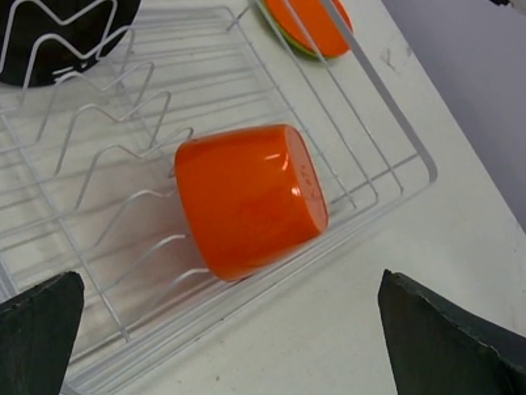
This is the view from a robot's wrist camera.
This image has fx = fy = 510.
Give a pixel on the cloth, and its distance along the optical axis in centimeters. cloth not found
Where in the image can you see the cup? column 247, row 198
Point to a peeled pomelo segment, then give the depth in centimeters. can't see any peeled pomelo segment
